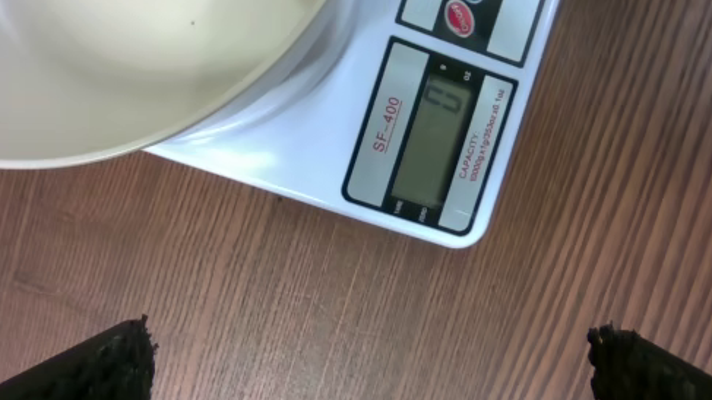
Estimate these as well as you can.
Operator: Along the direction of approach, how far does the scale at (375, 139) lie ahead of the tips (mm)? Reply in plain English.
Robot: Approx. 106mm.
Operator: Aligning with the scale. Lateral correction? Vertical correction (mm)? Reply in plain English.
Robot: 4mm left and 4mm up to line up with the scale.
